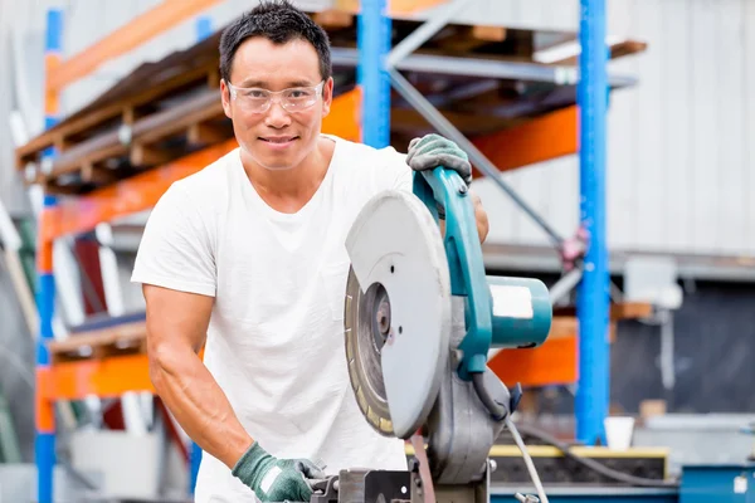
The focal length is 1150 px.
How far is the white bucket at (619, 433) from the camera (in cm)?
460.9
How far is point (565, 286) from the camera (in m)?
5.266
